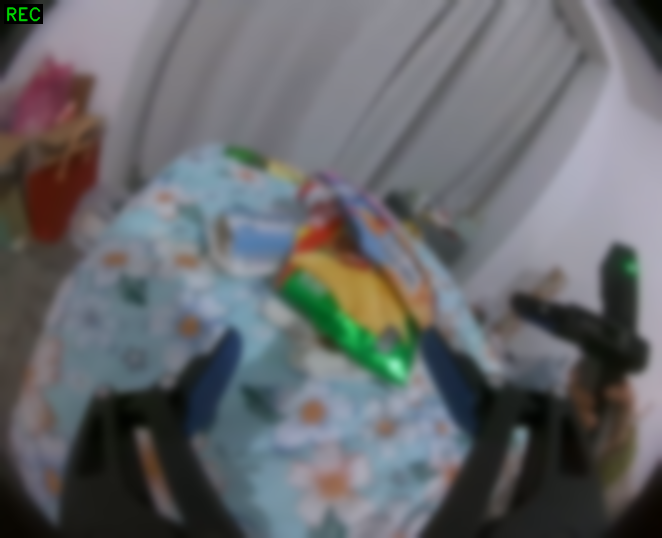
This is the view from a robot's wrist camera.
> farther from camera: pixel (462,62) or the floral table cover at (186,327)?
pixel (462,62)
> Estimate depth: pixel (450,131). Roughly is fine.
roughly 118 cm
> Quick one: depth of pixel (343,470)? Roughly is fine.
roughly 13 cm
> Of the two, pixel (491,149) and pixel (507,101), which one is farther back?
pixel (491,149)
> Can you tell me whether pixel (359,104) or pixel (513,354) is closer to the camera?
pixel (359,104)
